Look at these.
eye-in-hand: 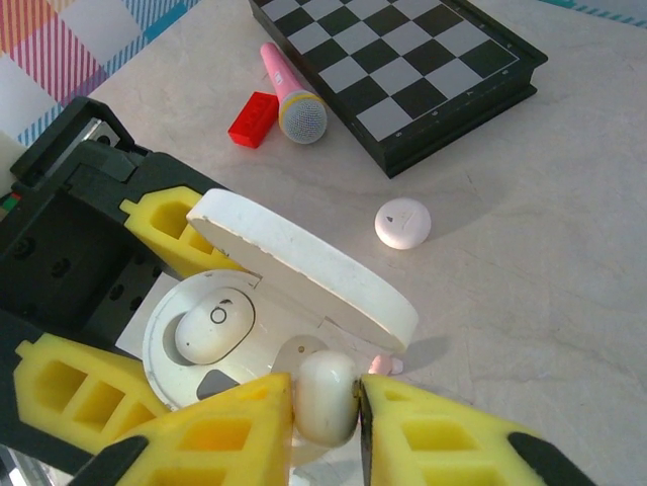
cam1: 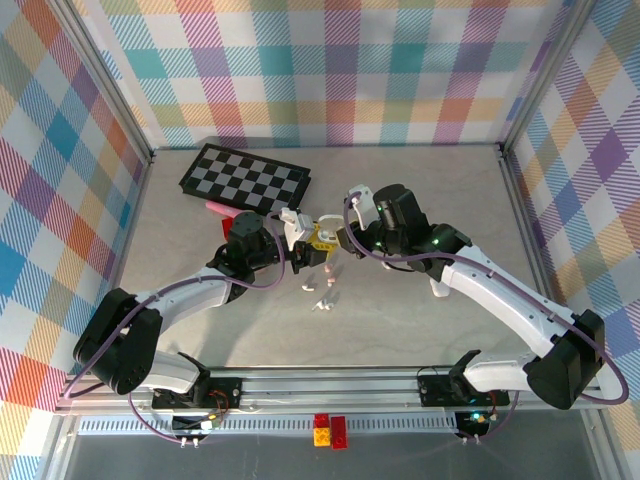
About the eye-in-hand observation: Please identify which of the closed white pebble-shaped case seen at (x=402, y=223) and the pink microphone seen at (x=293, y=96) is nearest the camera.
the closed white pebble-shaped case
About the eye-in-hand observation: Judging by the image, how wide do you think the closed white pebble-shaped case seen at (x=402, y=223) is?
~5.0 cm
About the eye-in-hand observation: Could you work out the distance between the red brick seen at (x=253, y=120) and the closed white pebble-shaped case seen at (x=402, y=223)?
~21.2 cm
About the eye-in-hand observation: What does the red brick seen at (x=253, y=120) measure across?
~3.9 cm
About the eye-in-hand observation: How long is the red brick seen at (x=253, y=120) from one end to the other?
~7.1 cm
